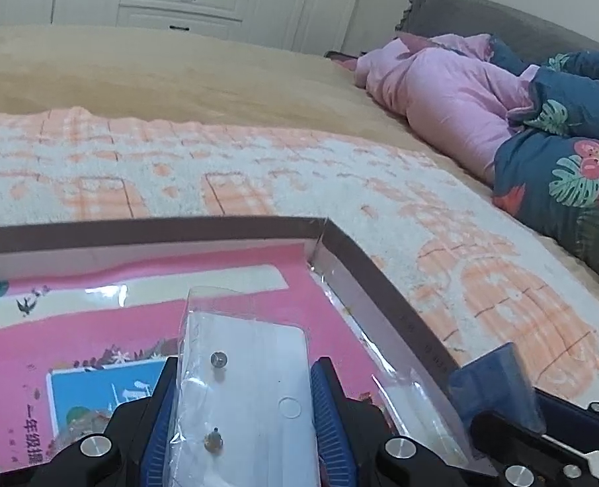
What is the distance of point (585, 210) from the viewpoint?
0.557 metres

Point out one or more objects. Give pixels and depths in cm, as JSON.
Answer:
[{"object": "white earring card", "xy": [254, 414], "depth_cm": 10.4}]

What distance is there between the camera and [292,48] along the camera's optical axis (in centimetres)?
262.8

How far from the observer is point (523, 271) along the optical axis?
1.468 ft

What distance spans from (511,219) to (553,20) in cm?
150.3

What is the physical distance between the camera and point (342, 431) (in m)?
0.085

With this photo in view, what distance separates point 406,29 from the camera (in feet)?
6.294

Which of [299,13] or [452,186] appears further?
[299,13]

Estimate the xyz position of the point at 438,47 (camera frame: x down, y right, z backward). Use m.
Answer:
(-0.481, 0.353, -0.886)

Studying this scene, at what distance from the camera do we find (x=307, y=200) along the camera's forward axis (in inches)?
15.43

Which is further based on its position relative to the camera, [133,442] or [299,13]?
[299,13]

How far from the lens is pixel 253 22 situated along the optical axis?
2401mm

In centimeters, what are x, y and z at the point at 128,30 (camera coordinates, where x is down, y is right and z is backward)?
(-75.5, -56.2, -118.6)

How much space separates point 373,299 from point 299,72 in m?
1.073

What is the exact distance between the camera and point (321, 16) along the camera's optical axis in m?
2.564

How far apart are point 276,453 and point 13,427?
0.126m

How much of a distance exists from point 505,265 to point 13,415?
482 mm

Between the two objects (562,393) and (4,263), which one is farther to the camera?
(562,393)
